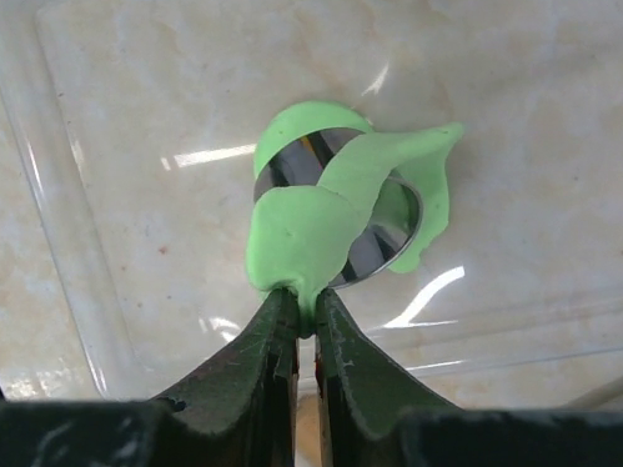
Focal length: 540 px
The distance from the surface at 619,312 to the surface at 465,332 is 79 millimeters.
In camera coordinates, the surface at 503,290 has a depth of 281 millimeters.
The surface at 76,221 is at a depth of 302 millimeters.
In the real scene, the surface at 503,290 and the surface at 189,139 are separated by 183 millimeters, point to point.
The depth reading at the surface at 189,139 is 283 millimeters.
